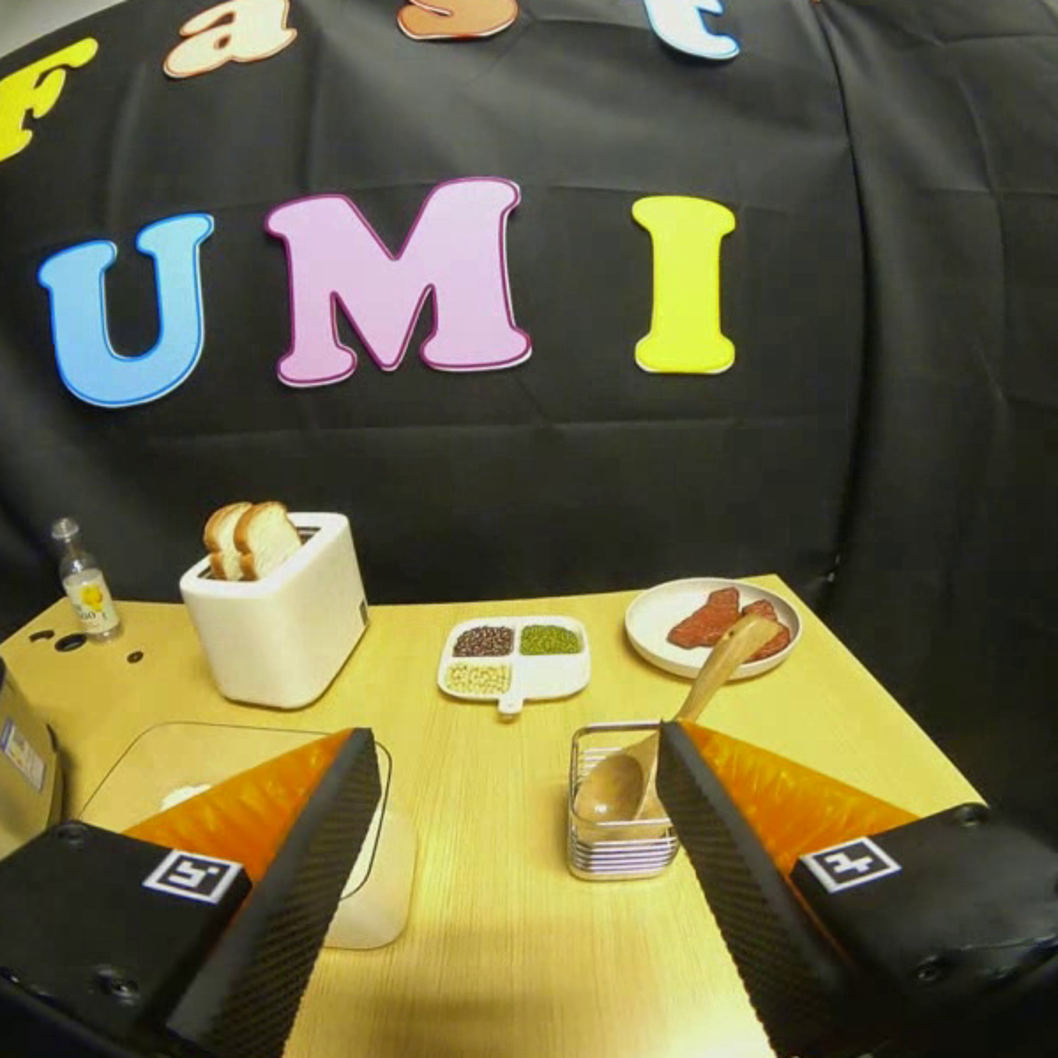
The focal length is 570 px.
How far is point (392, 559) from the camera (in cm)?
83.4
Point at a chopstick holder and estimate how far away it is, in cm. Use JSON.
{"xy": [620, 861], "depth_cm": 28.6}
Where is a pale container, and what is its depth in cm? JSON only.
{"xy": [384, 869], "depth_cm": 29.1}
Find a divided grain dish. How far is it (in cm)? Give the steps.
Location: (516, 657)
Endpoints: (438, 667), (592, 662)
Span in the image = √((592 - 438)² + (667 - 662)²) = 154 px
True span ≈ 16.4 cm
Depth = focal length × true span / span in the image = 570 × 16.4 / 154 = 60.7 cm
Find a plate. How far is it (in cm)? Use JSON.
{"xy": [652, 624], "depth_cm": 62.8}
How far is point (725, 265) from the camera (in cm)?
78.1
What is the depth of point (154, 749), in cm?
36.0
